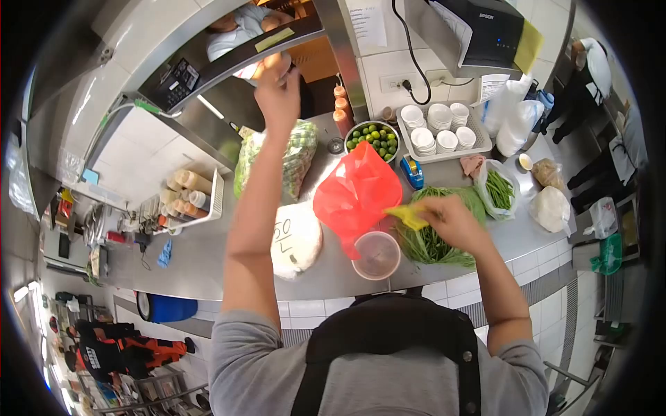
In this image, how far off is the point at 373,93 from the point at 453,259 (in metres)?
0.574

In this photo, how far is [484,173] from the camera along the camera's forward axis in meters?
0.512

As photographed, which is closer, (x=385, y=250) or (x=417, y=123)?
(x=385, y=250)

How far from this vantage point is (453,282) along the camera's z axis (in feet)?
4.238

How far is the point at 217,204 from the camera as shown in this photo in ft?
2.717

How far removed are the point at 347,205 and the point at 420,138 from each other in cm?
34.1

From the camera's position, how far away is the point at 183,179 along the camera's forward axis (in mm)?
724

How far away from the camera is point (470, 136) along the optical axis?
58.1cm

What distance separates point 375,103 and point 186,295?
1306mm

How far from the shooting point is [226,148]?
0.849 metres

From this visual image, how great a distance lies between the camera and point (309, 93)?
1360 mm

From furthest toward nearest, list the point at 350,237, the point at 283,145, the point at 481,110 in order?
1. the point at 481,110
2. the point at 350,237
3. the point at 283,145

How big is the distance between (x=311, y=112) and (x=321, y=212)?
47.85 inches

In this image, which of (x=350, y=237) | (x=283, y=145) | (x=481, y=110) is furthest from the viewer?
(x=481, y=110)

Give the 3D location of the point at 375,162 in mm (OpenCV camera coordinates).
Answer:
(116, -129, 513)

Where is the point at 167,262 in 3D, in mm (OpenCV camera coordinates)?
(-906, 274, 928)

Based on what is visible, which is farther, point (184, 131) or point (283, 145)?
point (184, 131)

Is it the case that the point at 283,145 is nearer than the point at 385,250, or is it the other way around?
the point at 283,145

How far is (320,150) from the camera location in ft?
2.683

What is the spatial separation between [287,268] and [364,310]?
429mm

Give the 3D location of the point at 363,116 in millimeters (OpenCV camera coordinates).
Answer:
(125, -350, 702)

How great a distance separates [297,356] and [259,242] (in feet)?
0.649

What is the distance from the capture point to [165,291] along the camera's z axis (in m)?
0.936
